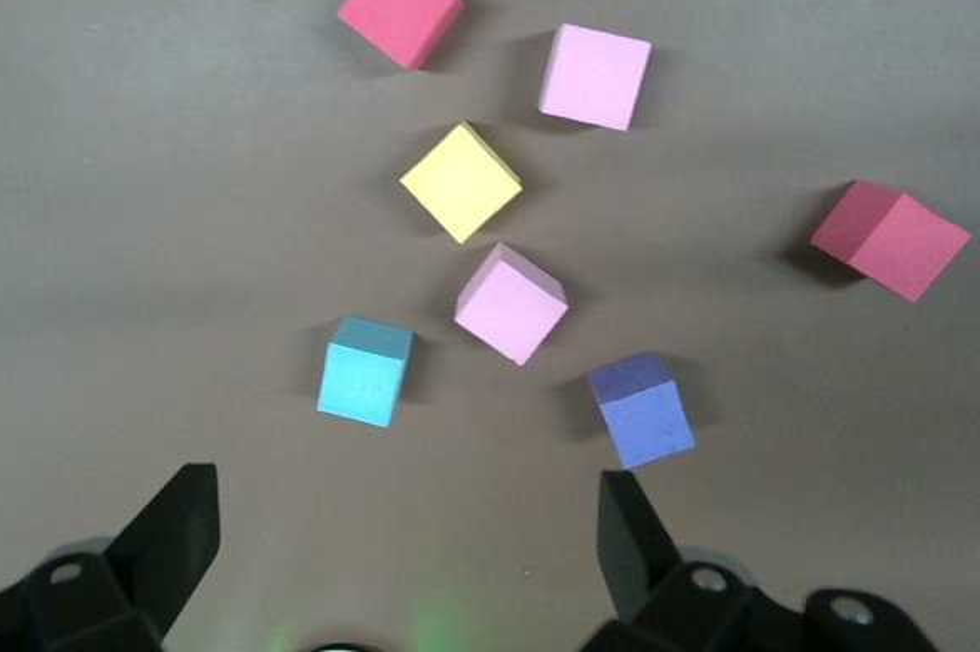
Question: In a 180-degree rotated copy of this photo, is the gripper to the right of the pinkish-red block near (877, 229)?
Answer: yes

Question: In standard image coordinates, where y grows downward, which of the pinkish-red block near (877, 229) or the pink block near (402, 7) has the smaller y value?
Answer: the pink block

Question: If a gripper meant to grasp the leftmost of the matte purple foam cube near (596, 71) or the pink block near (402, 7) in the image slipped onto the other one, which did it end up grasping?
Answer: the matte purple foam cube

